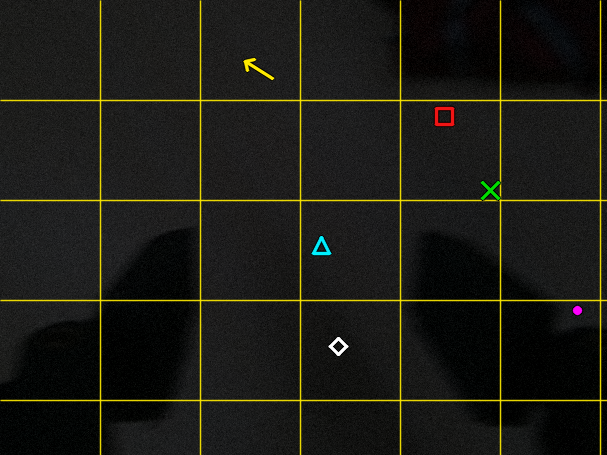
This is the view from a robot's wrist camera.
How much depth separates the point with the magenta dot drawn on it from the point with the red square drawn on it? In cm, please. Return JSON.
{"value_cm": 2.3}

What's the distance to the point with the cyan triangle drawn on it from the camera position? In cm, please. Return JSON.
{"value_cm": 15.7}

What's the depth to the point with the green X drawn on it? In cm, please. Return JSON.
{"value_cm": 16.2}

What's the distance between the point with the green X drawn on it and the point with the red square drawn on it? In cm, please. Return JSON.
{"value_cm": 3.5}

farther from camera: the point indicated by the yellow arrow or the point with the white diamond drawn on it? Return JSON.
{"value": "point indicated by the yellow arrow"}

